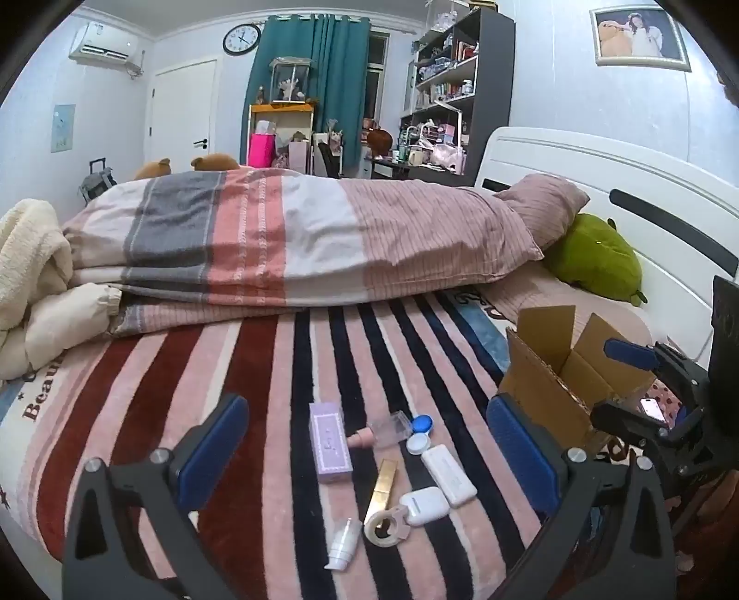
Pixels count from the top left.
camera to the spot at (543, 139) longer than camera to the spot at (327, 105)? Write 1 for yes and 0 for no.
0

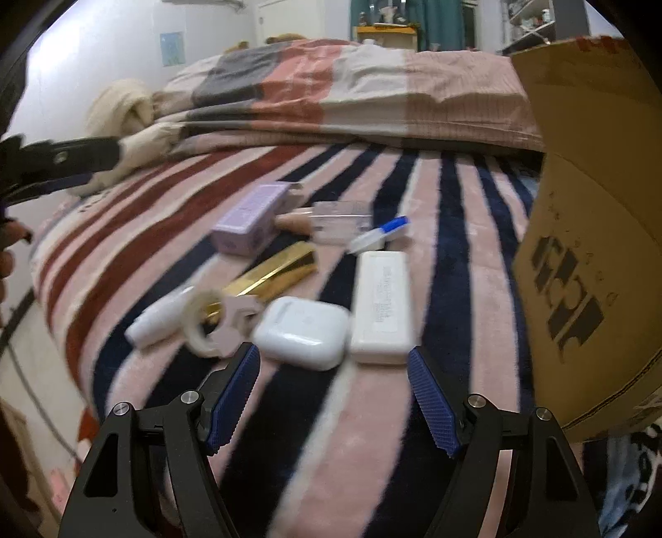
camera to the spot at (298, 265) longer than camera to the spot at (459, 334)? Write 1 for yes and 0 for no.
1

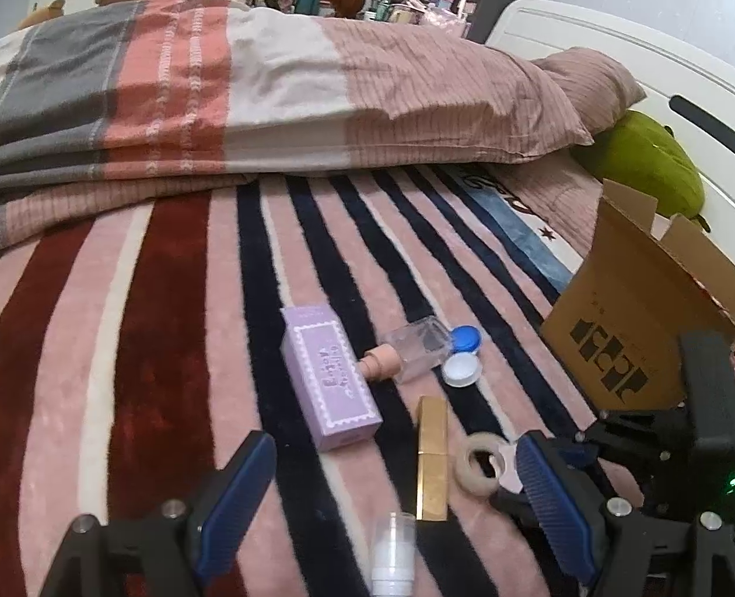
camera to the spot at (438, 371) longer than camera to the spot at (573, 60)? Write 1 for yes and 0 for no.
0

